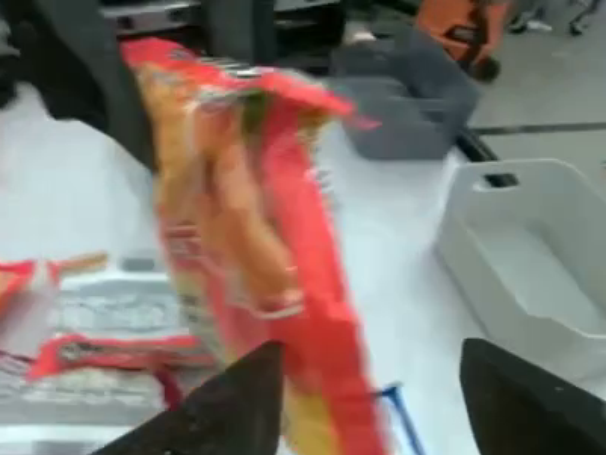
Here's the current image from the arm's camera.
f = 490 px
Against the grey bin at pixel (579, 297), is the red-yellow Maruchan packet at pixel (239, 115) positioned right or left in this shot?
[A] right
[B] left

B

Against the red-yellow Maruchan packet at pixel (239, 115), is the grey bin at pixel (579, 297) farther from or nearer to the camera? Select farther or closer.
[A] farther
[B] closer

A

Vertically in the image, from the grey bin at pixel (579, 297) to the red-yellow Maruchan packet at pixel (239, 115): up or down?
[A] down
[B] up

B

